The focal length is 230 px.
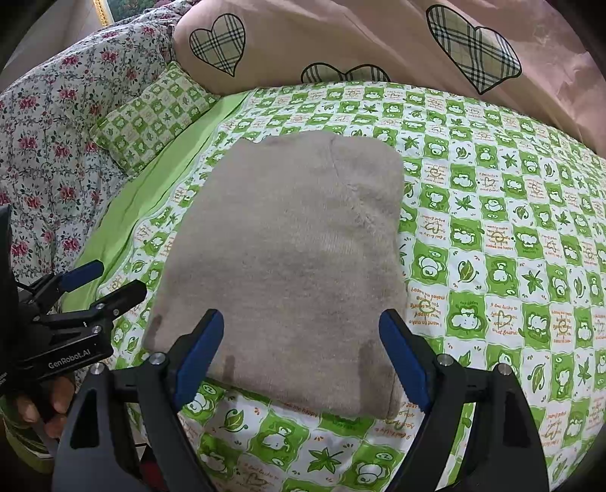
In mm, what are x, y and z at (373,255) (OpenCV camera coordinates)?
(53, 4, 163)

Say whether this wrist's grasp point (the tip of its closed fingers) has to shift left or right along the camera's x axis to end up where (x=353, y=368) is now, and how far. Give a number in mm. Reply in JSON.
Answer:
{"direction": "right", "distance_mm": 33}

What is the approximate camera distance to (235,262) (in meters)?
0.186

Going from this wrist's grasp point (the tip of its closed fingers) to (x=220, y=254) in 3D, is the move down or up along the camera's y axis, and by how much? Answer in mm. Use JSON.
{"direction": "up", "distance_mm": 32}

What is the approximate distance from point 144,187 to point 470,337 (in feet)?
1.998

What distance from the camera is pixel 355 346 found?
0.457ft

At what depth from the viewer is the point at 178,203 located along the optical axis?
0.352 metres

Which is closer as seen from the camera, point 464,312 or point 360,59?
point 464,312

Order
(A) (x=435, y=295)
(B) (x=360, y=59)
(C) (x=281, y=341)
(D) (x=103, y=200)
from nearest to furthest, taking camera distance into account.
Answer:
(C) (x=281, y=341) < (A) (x=435, y=295) < (B) (x=360, y=59) < (D) (x=103, y=200)

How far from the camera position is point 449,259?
195 mm

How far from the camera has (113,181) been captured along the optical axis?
18.58 inches

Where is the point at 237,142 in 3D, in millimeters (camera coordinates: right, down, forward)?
(-103, -176, 345)

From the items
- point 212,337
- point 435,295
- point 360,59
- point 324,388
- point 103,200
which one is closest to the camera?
point 212,337

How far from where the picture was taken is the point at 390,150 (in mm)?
235

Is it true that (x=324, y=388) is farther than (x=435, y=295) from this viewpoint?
No

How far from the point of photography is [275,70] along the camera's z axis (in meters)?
0.435

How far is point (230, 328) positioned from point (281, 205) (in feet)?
0.368

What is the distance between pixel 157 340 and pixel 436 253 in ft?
0.929

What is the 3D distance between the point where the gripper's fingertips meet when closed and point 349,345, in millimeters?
42

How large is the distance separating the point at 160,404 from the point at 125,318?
274 millimetres

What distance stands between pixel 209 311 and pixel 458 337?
18.6 cm

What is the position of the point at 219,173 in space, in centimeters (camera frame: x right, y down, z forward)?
(-9.9, -9.3, 26.2)

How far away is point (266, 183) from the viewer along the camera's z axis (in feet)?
0.738

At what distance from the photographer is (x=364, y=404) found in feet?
0.391

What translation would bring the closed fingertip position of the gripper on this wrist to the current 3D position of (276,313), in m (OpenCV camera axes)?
(-0.018, 0.010, 0.034)

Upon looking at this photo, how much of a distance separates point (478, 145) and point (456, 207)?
13.3cm

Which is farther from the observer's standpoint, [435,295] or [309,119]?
[309,119]
